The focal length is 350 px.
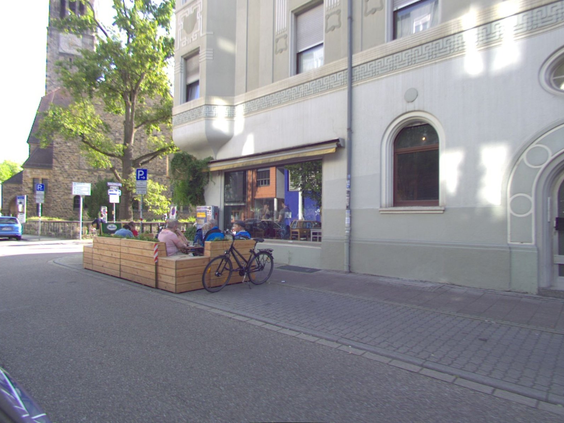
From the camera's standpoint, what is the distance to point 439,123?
747 cm

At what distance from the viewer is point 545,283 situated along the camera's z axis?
6.12 meters

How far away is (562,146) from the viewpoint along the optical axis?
19.6ft

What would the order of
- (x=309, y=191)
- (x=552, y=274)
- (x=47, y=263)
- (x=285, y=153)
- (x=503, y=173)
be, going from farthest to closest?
1. (x=309, y=191)
2. (x=47, y=263)
3. (x=285, y=153)
4. (x=503, y=173)
5. (x=552, y=274)

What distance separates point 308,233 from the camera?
10273 mm

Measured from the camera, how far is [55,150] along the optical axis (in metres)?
38.4

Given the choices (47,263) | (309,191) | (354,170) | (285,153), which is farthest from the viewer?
(309,191)

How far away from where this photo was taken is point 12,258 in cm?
1291

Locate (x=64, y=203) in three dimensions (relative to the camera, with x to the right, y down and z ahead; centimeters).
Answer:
(-2357, -87, 3866)

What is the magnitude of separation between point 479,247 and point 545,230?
1092 mm

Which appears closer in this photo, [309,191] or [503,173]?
[503,173]

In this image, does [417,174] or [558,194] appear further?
[417,174]

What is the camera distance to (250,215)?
11.9 meters

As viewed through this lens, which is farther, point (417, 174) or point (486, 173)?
point (417, 174)

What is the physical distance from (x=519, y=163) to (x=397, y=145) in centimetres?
266

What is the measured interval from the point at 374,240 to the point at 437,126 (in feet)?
9.17

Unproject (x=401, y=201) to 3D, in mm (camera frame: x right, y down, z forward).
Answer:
(2846, -244, 8290)

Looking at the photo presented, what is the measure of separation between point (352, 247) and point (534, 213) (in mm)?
3799

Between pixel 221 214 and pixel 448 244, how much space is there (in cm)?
766

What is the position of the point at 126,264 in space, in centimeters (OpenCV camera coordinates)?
(-355, 116, 808)

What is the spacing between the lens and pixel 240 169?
463 inches

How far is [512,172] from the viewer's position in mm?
6436

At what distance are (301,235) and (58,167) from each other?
3792 cm
